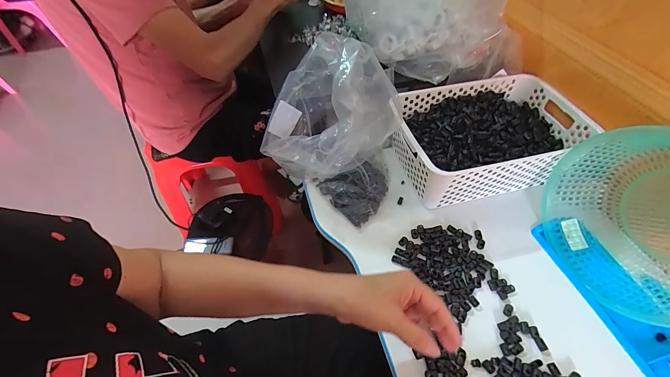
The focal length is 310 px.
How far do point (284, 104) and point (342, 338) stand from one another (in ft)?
1.38

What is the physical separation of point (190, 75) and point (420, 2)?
55.1cm

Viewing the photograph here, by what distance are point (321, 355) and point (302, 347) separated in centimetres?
3.6

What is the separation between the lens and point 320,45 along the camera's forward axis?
0.54 meters

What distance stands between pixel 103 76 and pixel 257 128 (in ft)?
1.26

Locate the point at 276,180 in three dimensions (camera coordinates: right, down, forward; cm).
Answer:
(-22.4, -3.0, 117.7)

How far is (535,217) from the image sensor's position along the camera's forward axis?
0.53 m

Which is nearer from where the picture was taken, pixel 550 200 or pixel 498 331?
pixel 498 331

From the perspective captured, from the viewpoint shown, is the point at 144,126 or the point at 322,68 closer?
the point at 322,68

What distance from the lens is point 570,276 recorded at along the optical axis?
47.1cm

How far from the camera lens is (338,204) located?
1.739 feet

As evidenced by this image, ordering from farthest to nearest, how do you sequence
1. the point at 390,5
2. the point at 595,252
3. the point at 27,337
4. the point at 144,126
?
the point at 144,126
the point at 390,5
the point at 595,252
the point at 27,337

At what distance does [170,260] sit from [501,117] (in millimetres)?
595

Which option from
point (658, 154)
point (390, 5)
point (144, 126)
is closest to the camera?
point (658, 154)

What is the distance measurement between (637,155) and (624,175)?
37mm

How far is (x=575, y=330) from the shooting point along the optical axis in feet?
1.37

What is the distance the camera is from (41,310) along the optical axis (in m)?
0.40

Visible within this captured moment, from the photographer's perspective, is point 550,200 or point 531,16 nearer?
point 550,200

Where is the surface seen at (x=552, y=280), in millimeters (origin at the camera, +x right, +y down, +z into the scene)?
(330, 139, 463)

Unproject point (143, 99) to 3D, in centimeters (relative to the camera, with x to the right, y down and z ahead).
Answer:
(-50.5, -23.3, 80.8)

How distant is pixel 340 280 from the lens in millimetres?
323

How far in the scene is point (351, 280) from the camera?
1.056ft

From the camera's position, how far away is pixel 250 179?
3.816 feet
